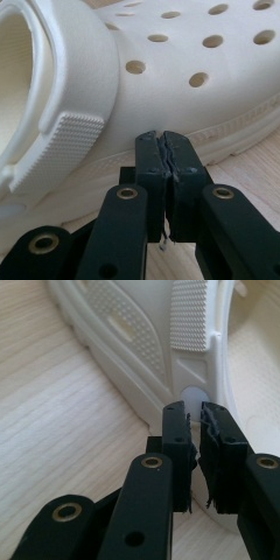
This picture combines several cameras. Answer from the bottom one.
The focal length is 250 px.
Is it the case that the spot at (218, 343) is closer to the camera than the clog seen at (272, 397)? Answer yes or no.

Yes.

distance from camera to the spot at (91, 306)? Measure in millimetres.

I'd say 127 mm.

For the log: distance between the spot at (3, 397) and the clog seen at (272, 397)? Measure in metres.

~0.154 m

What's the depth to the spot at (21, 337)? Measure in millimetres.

It's about 155 mm away.

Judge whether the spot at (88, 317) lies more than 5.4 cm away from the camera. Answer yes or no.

Yes.

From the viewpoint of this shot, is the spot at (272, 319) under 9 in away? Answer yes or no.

Yes.

